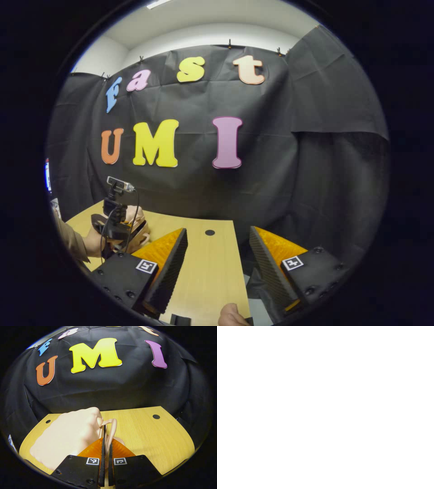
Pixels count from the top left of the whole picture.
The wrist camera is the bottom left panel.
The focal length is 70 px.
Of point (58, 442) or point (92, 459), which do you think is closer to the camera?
point (92, 459)

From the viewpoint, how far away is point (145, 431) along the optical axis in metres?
0.303

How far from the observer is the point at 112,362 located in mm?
345

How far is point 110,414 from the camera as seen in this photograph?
18.71 inches

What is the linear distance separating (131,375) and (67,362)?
0.460 m

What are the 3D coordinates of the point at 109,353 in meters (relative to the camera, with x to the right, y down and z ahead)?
(0.005, -0.367, 0.317)

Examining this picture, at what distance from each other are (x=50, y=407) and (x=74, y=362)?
1.725ft

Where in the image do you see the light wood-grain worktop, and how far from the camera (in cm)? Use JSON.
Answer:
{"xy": [149, 437], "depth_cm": 26.6}

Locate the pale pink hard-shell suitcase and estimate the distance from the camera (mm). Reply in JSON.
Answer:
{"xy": [70, 437], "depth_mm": 114}

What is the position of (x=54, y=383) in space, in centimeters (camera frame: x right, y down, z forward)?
(-44.0, -22.1, 43.2)

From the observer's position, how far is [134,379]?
39.0 cm

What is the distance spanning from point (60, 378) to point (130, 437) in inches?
24.78

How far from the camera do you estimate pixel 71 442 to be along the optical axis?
102 mm

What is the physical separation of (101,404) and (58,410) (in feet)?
1.388

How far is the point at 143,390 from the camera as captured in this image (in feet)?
1.404

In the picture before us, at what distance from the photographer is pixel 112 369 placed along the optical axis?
370 millimetres

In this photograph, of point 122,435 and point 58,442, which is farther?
point 122,435

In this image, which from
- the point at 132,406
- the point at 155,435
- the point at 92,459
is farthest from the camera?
the point at 132,406

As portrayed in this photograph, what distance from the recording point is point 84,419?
162 mm
